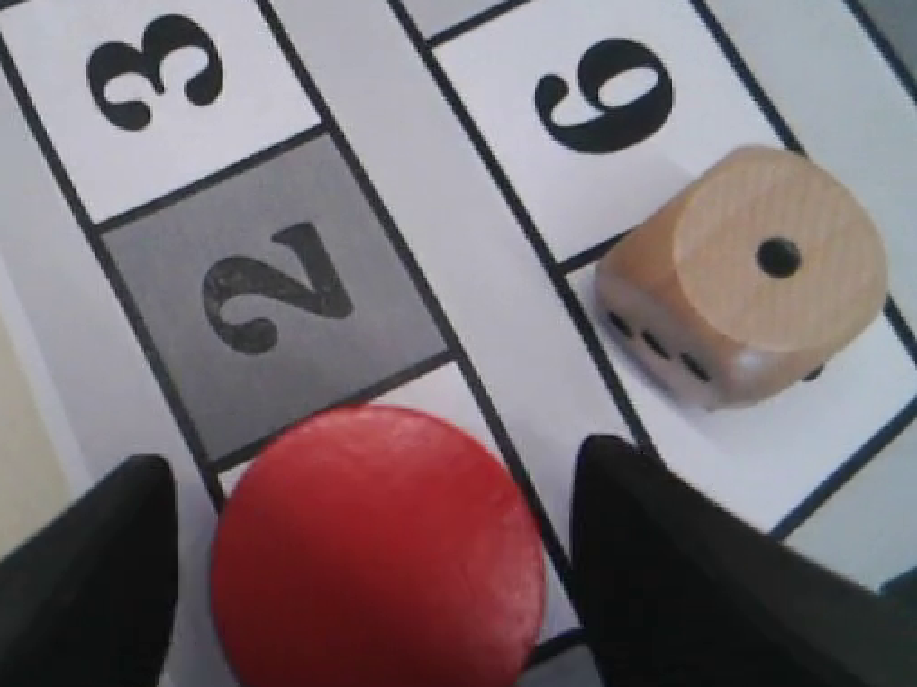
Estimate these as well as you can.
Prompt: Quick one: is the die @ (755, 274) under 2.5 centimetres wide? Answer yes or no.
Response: no

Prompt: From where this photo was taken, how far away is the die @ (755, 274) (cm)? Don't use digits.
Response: twelve centimetres

